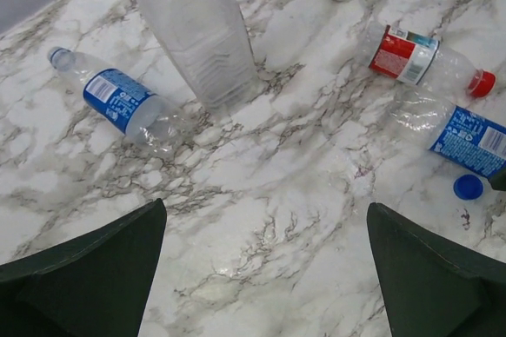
Q1. If you crop this photo from the top edge downward, is the bottle seen at column 194, row 17 the last of the two to be cut away, compared with the blue cap seen at column 468, row 185?
A. no B. yes
A1. A.

Q2. If you stood facing the lens, would the blue cap seen at column 468, row 185 be on your right compared to the bottle seen at column 194, row 17?
A. no B. yes
A2. A.

Q3. If I put my fingers on the left side of the blue cap seen at column 468, row 185, from the camera's view, are they between the blue cap seen at column 468, row 185 and the bottle seen at column 194, row 17?
A. no B. yes
A3. B.

